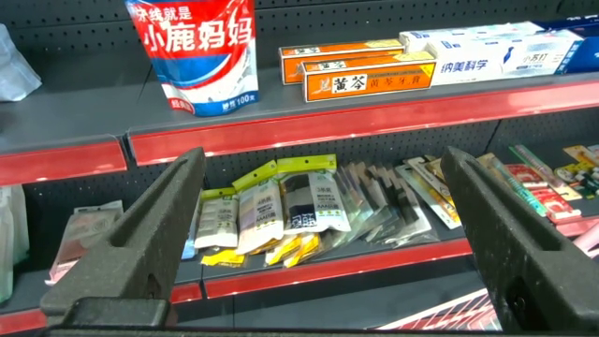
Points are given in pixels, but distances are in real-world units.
Input: Please give distance of pixel <335, 51> from pixel <272, 199>.
Output: 394mm.
Input: At what distance from the camera does pixel <75, 40> appear?
Output: 583mm.
Input: How far is it from pixel <143, 179> over to pixel <166, 20>?
Output: 540mm.
Input: Pixel <335, 51> and pixel <572, 111>: which of them is farther from the lens?
Output: Pixel <572, 111>.
Input: Give me the depth of pixel <202, 276>.
Output: 704mm.
Input: How far off is pixel <202, 276> from pixel <572, 111>?
Output: 1144mm.
Input: What depth does the camera see pixel <272, 199> at?
Output: 742mm.
Input: depth check: pixel <166, 20> beyond pixel <143, 179>?
Output: Nope.
